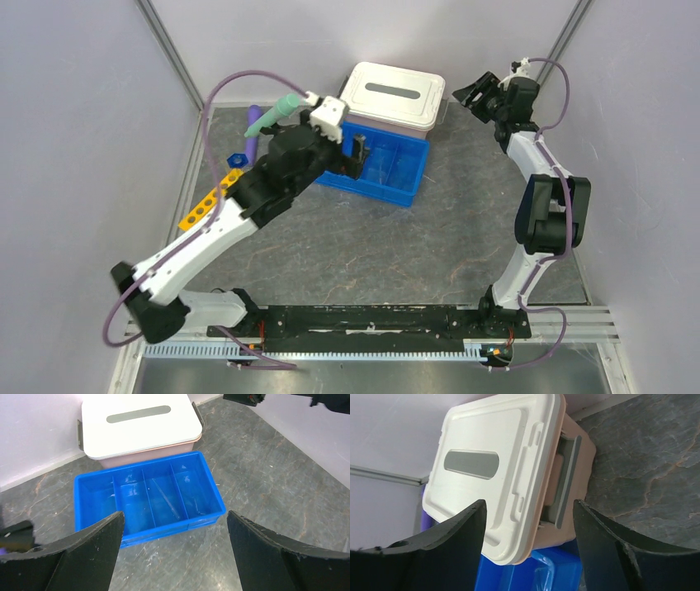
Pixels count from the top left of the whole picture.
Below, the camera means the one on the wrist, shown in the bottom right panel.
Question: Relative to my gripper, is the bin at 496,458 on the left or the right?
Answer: left

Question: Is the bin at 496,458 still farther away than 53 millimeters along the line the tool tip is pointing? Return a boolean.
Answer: true

